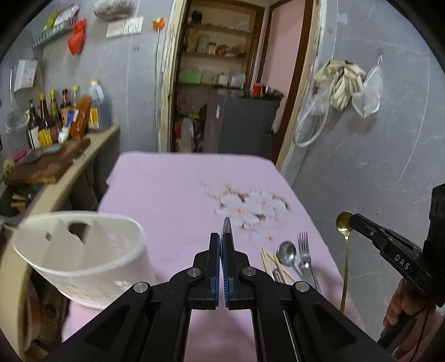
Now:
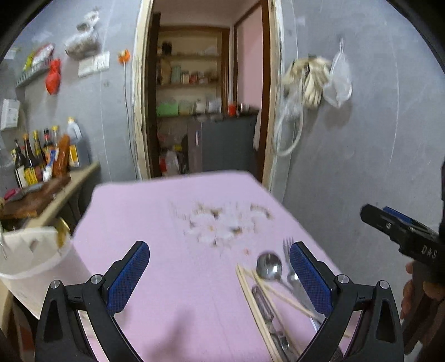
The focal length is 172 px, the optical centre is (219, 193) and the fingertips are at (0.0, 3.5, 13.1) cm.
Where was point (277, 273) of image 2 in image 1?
[293, 260]
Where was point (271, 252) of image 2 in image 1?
[290, 242]
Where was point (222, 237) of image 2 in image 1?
[248, 222]
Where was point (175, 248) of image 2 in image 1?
[208, 226]
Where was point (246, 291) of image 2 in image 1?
[268, 272]
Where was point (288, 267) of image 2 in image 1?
[301, 257]
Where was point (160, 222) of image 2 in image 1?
[192, 198]
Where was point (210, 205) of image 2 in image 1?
[237, 188]
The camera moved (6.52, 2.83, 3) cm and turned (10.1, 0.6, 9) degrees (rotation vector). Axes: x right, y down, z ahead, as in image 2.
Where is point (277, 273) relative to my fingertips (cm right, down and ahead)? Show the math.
Same point in image 1: (293, 260)
Lens distortion: too large to triangulate
Depth by eye ~ 21.9 cm
Right of the camera ~ 8.4 cm
Down from the camera ~ 11.5 cm
Offset = (right, down, depth) - fingertips = (8.4, 11.5, 21.9) - (0.0, 3.5, 13.1) = (8.4, 8.0, 8.8) cm
Between the fingers? no
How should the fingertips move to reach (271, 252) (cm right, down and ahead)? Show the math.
Same point in image 1: (290, 242)
Lens distortion: too large to triangulate
Depth by eye ~ 23.7 cm
Right of the camera ~ 7.7 cm
Down from the camera ~ 8.7 cm
Offset = (right, down, depth) - fingertips = (7.7, 8.7, 23.7) - (0.0, 3.5, 13.1) = (7.7, 5.2, 10.6) cm
Between the fingers? no
